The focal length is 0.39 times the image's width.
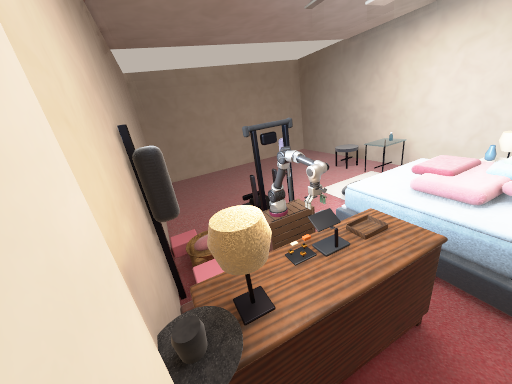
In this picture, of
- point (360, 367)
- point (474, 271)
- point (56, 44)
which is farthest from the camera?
point (474, 271)

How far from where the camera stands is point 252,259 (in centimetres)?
88.8

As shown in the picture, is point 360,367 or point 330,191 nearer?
point 360,367

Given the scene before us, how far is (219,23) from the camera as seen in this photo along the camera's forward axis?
3.310 meters

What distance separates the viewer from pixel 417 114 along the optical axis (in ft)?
15.045

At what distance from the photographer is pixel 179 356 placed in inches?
34.98

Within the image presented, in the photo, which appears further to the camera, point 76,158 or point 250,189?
point 250,189

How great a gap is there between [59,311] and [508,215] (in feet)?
9.352

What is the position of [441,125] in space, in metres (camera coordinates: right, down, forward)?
(3.672, -1.316, 4.262)

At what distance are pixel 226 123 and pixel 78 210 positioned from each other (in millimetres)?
7132

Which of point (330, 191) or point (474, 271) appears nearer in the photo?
point (474, 271)

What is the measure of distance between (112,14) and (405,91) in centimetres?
537.8

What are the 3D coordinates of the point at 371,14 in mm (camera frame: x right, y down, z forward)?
(2141, -3290, 3990)

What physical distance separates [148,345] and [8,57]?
1.381 feet

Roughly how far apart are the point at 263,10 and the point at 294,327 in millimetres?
3862

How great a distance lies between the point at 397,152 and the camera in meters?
5.201

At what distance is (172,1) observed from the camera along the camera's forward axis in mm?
2483

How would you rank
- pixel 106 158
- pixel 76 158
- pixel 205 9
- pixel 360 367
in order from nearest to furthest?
1. pixel 76 158
2. pixel 106 158
3. pixel 360 367
4. pixel 205 9

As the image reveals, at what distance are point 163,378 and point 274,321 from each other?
0.777 m

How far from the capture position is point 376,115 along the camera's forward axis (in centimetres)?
541.3

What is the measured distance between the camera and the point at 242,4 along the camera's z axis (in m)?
2.820

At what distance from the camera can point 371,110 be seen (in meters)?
5.496

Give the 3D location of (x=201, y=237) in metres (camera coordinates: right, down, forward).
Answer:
(-0.692, 0.577, 2.732)
